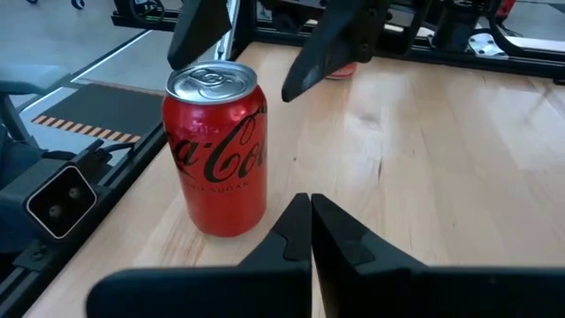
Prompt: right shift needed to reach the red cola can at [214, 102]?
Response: No

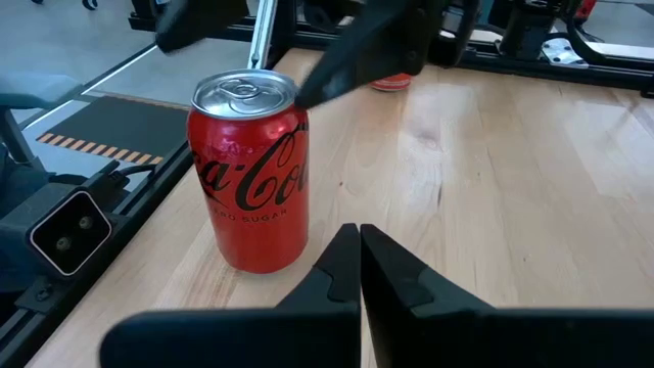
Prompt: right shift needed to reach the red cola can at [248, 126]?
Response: No

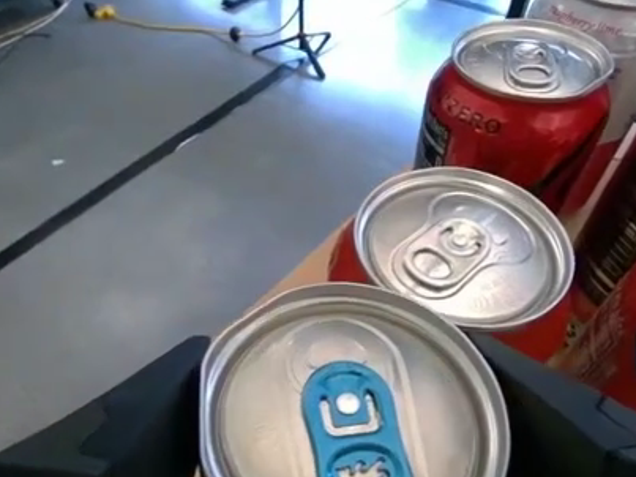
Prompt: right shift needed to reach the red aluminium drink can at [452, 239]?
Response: Yes

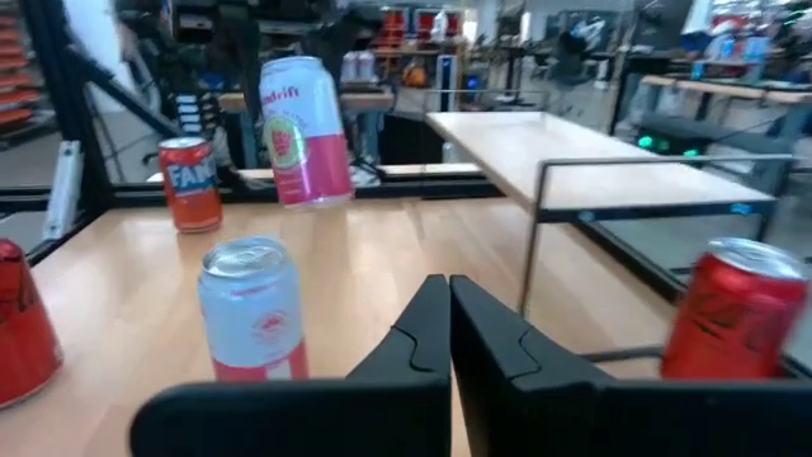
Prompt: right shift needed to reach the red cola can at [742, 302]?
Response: Yes

